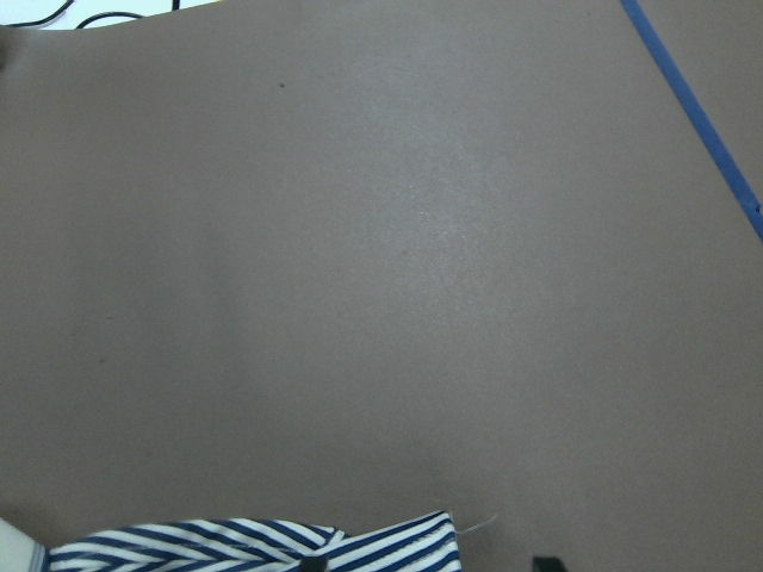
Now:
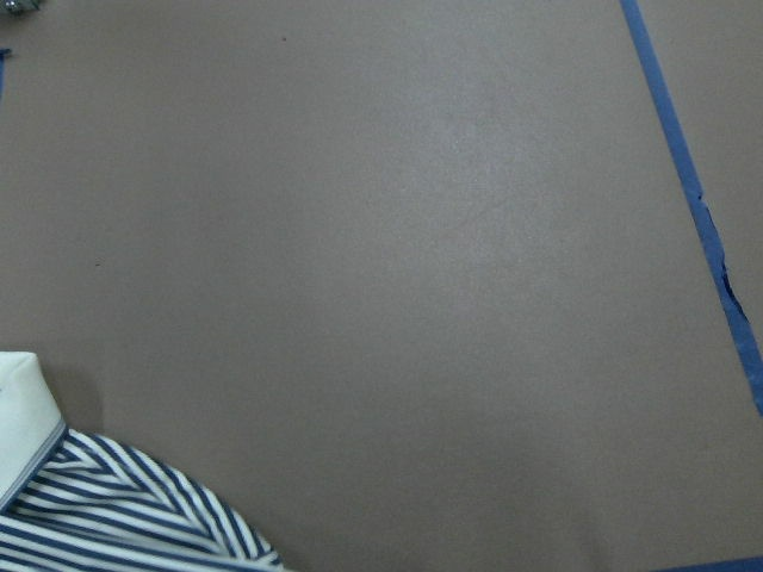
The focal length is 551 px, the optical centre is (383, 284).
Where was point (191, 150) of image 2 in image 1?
[192, 219]
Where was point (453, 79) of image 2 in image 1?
[472, 111]
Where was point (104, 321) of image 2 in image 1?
[114, 433]
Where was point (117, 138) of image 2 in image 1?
[102, 214]
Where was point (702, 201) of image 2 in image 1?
[761, 213]
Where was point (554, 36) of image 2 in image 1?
[569, 57]
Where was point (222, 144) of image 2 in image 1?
[227, 208]
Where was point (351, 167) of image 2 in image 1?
[378, 218]
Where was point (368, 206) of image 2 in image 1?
[406, 259]
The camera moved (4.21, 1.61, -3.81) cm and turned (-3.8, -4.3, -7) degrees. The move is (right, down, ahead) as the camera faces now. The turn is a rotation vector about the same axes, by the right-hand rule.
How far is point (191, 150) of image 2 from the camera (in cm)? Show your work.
In image 1: (192, 219)
Lens distortion: small
With the camera's turn undone = (192, 219) rotated by (3.8, 4.3, 7) degrees = (247, 163)
Parallax in x = 247 - 191 = 56 px
Pixels from centre = 247 - 383 = -136 px
Depth = (focal length · move right - pixels from centre · move ahead) / parallax = (551 · 4.21 - (-136) · (-3.81)) / 56 = (2319.71 - 518.16) / 56 = 1801.55 / 56 = 32.2 cm
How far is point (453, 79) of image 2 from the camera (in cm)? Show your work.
In image 1: (472, 111)
Lens distortion: small
With the camera's turn undone = (472, 111) rotated by (3.8, 4.3, 7) degrees = (541, 82)
Parallax in x = 541 - 453 = 88 px
Pixels from centre = 541 - 383 = 158 px
Depth = (focal length · move right - pixels from centre · move ahead) / parallax = (551 · 4.21 - 158 · (-3.81)) / 88 = (2319.71 - (-601.98)) / 88 = 2921.69 / 88 = 33.2 cm
